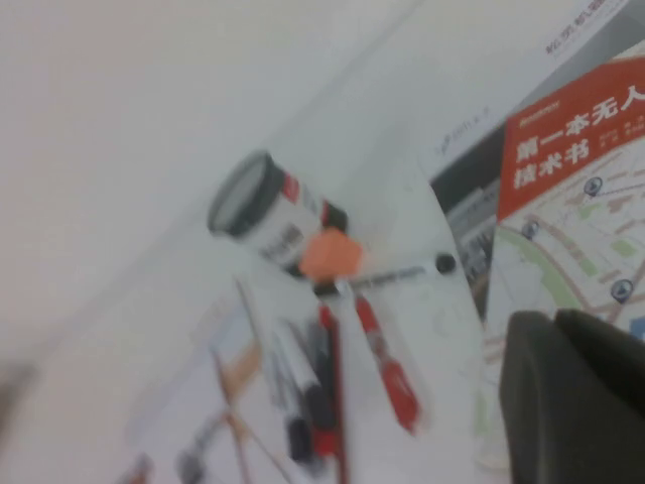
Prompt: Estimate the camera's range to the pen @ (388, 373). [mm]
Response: 422 millimeters

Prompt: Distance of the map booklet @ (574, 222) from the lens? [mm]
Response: 340 millimeters

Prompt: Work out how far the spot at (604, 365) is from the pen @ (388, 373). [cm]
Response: 35.1 centimeters

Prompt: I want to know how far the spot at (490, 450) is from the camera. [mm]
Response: 309 millimeters

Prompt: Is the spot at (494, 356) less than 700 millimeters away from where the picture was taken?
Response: yes

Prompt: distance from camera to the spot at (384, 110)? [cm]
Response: 64.4 centimeters

